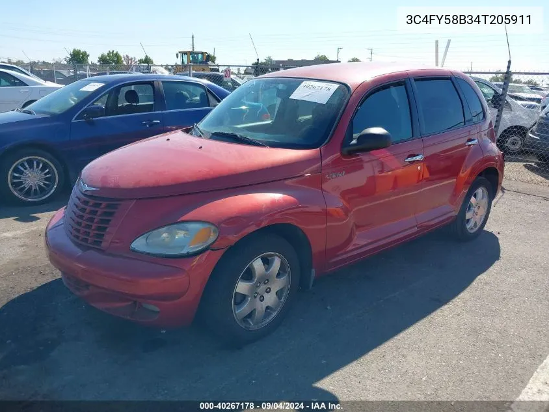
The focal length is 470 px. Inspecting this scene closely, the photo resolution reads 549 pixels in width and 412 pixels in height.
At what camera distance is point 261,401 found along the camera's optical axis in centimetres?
270

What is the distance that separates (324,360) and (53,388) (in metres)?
1.64

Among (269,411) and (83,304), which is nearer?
(269,411)

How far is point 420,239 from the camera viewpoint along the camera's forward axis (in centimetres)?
534

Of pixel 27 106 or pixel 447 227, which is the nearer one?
pixel 447 227

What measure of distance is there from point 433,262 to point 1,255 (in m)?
4.19

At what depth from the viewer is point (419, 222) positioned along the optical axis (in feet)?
14.2

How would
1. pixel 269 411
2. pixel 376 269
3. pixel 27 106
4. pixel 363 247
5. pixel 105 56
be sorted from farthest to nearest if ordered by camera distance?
pixel 105 56, pixel 27 106, pixel 376 269, pixel 363 247, pixel 269 411

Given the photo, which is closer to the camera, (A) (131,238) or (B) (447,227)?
(A) (131,238)

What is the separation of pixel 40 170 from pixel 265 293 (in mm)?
4347

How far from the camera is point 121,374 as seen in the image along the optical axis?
2880 millimetres

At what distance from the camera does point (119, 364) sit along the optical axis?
297 cm

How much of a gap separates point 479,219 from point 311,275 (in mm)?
2695

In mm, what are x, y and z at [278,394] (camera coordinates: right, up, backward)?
(25, -1093, -2760)

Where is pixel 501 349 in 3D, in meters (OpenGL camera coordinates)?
(1.56, -0.99, -3.27)

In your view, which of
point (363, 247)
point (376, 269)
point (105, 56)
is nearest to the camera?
point (363, 247)

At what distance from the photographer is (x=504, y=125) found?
35.5 feet

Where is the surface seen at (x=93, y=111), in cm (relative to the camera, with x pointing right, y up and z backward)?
(-245, 127, -641)

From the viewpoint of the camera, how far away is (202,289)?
2877 millimetres

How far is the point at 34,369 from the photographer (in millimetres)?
2897

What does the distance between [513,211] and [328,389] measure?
4951 mm

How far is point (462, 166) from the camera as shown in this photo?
465cm

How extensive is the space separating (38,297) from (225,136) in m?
1.95
